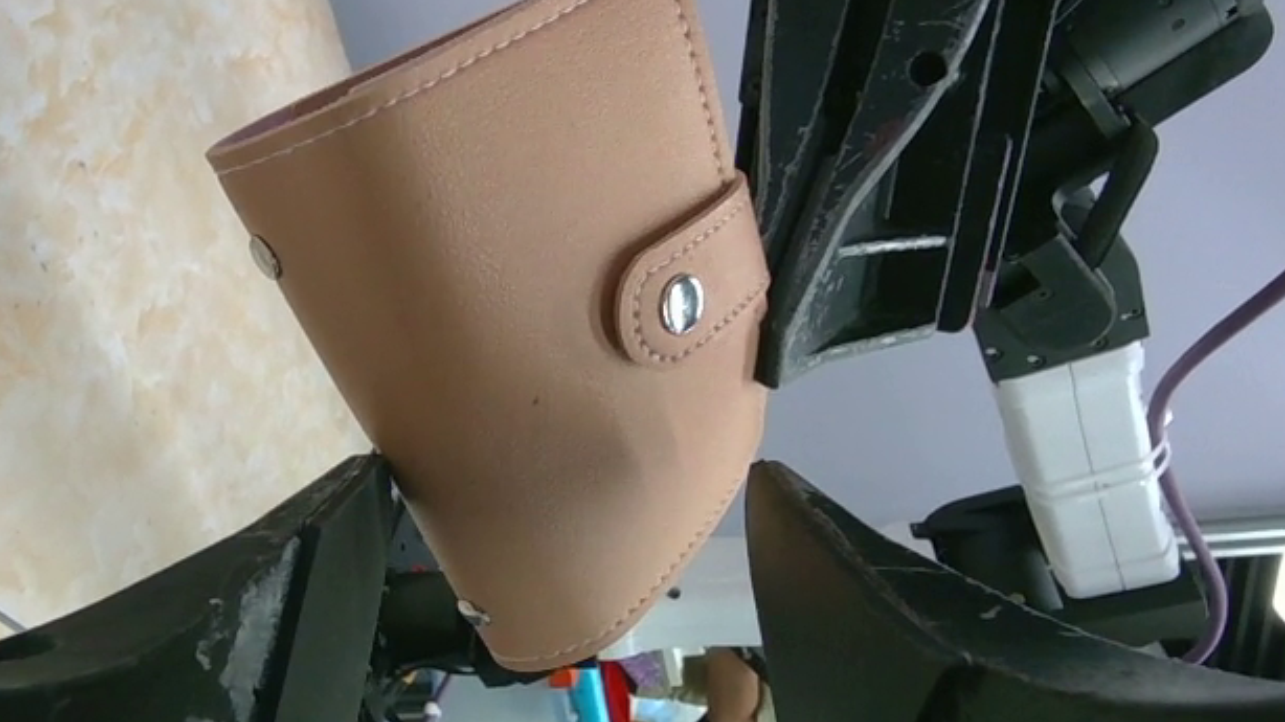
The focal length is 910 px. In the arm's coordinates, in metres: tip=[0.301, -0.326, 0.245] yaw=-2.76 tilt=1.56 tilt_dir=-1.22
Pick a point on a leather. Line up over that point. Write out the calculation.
Leather: pixel (482, 195)
Spot straight below the gripper: (561, 481)
Gap right in the picture ≈ -0.048 m
Gap up in the picture ≈ 0.016 m
Picture right, in the arm's axes = (cos(yaw), sin(yaw)) = (cos(-2.76), sin(-2.76)) = (-0.928, -0.372)
Picture up, in the arm's axes = (-sin(yaw), cos(yaw)) = (0.372, -0.928)
Move = gap right × picture right + gap up × picture up = -0.048 × (-0.928, -0.372) + 0.016 × (0.372, -0.928) = (0.050, 0.003) m
Target = tip + move = (0.301, -0.326) + (0.050, 0.003) = (0.351, -0.323) m
Distance to move = √(0.050² + 0.003²) = 0.050 m
Lined up before the move (within 0.02 m)? 0.050 ≥ 0.02, so no
